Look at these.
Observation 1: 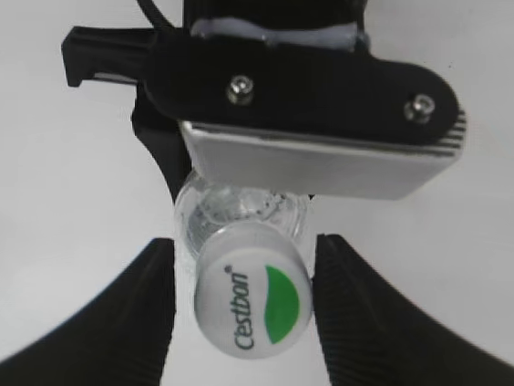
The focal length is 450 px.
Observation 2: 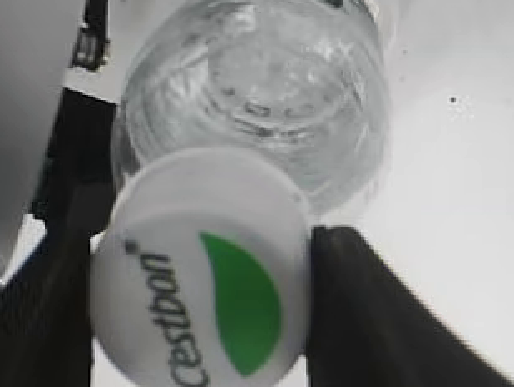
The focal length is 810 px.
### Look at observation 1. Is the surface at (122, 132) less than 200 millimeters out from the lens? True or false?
false

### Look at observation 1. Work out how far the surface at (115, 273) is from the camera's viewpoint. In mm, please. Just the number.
292

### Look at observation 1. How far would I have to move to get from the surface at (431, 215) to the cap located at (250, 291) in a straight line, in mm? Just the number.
216

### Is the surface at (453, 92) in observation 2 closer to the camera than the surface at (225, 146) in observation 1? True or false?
false

